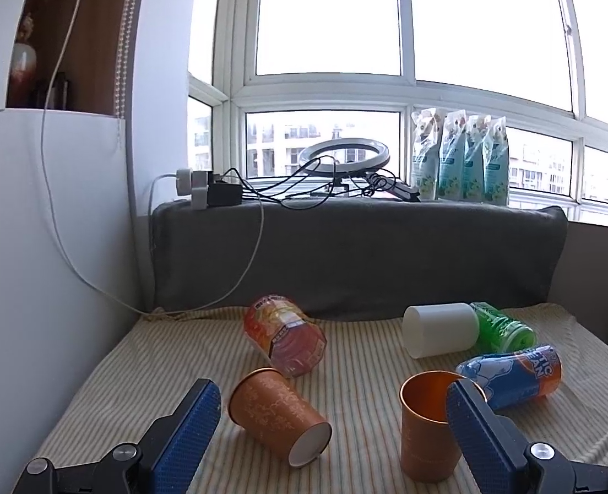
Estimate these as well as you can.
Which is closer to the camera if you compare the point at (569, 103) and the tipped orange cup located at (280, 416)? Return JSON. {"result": "tipped orange cup located at (280, 416)"}
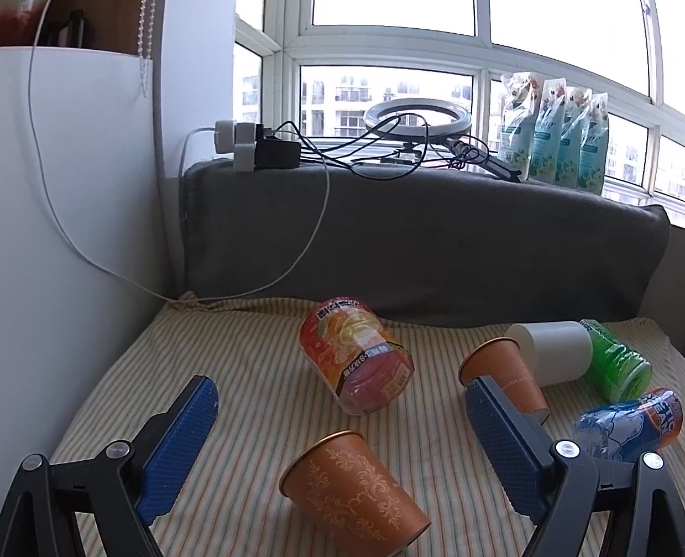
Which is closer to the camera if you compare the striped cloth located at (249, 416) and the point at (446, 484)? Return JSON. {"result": "point at (446, 484)"}
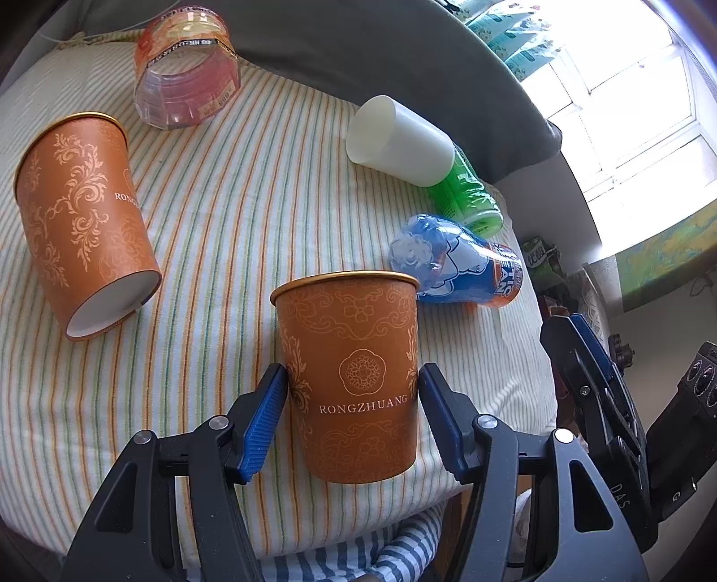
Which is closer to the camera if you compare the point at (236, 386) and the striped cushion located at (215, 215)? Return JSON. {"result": "point at (236, 386)"}
